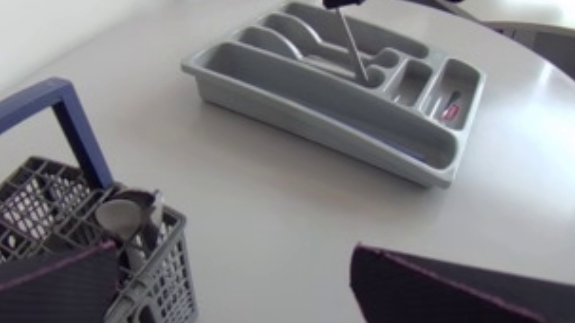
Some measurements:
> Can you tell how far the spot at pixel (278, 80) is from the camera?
56.7 cm
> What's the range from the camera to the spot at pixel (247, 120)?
53.9 cm
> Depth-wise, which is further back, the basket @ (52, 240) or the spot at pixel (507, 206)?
the spot at pixel (507, 206)
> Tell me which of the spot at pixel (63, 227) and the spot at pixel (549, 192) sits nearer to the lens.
the spot at pixel (63, 227)
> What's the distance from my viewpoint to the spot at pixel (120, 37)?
72.5 cm
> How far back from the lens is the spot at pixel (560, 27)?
91.3 cm
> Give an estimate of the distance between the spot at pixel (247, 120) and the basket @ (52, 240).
33.5 cm
